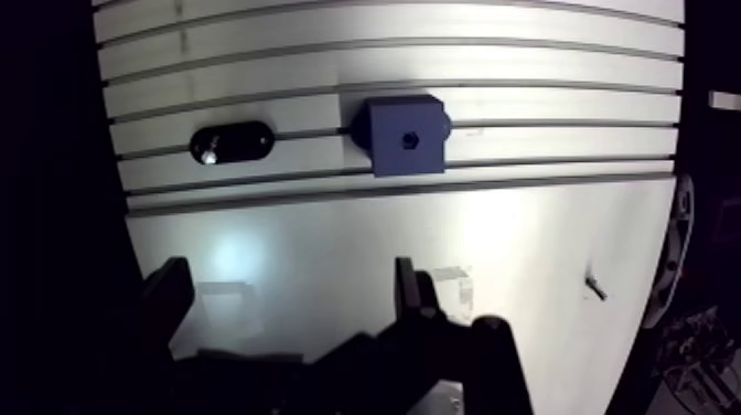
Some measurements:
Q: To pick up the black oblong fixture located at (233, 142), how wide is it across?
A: 4.3 centimeters.
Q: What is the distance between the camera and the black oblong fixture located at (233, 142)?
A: 46.7 centimeters.
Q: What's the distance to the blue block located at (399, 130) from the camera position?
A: 41.6 centimeters.
